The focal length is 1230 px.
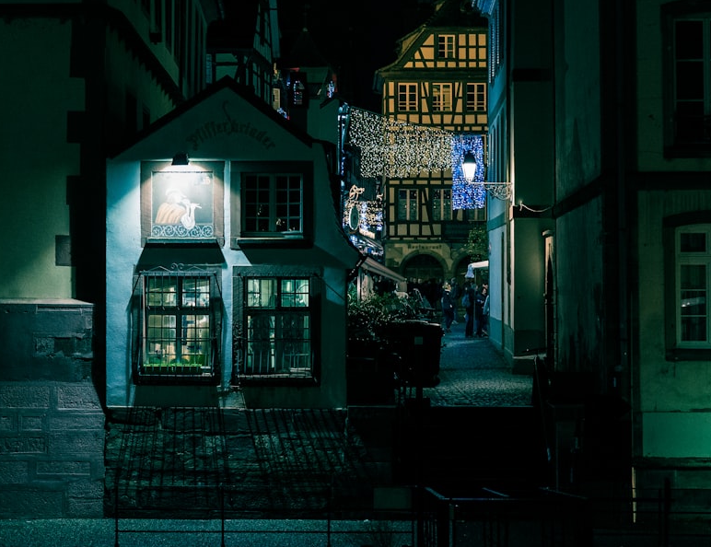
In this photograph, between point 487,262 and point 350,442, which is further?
point 487,262

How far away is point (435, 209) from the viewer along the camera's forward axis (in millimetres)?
65229

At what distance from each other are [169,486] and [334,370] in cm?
290

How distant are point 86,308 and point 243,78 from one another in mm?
17592

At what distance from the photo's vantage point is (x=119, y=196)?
18.1m

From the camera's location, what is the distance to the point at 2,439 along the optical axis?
56.8 ft

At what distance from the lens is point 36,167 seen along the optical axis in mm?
17792

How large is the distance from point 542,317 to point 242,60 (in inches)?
444

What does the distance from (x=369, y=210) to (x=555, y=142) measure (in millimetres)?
22315

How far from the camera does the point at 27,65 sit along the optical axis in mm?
17782

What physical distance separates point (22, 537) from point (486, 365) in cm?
1593

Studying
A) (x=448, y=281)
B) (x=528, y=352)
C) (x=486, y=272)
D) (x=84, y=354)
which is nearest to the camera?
(x=84, y=354)

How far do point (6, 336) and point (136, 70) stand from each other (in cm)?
529

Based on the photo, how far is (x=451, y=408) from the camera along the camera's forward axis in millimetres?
19138

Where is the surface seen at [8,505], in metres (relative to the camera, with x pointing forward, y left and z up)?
(17.25, 4.87, -3.25)

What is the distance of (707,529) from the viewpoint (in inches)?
637

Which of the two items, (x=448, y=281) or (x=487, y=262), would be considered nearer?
(x=487, y=262)

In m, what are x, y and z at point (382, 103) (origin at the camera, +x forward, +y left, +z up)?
(63.38, -1.40, 8.73)

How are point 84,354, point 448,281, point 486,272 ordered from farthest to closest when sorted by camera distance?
1. point 448,281
2. point 486,272
3. point 84,354

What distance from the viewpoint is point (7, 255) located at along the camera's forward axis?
58.3ft

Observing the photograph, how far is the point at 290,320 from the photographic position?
59.6ft

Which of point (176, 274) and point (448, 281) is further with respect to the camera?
point (448, 281)

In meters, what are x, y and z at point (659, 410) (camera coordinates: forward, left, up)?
(17.15, -4.25, -1.91)
